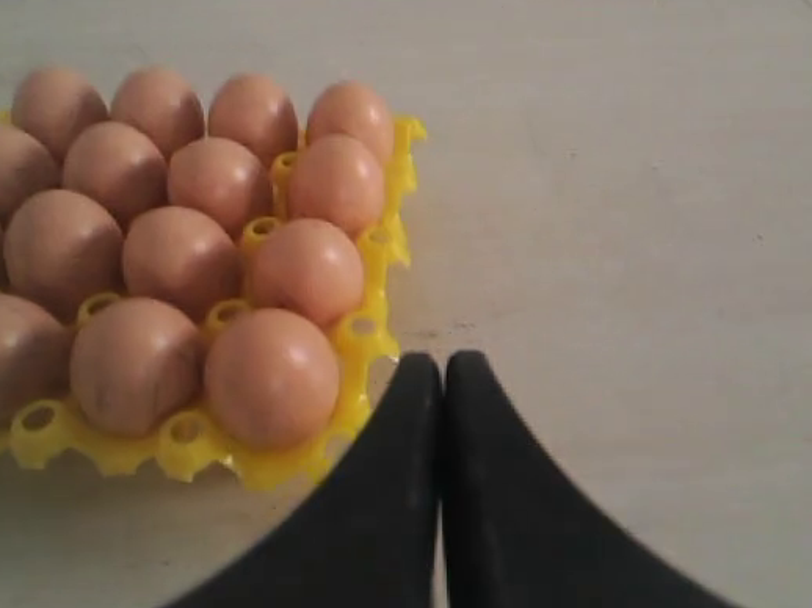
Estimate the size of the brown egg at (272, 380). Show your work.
True span ≈ 4.5 cm
Edge pixels: (272, 309), (272, 448)
Span in the image = 448 − 309 = 139 px
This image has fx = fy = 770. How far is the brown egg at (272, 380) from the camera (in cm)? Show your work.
Distance = focal length × true span / span in the image = 770 × 4.5 / 139 = 24.9 cm
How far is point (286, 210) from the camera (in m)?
0.34
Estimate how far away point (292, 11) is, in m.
0.61
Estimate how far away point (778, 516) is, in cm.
27.9
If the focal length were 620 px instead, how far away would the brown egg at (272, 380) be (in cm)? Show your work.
Distance = focal length × true span / span in the image = 620 × 4.5 / 139 = 20.1 cm
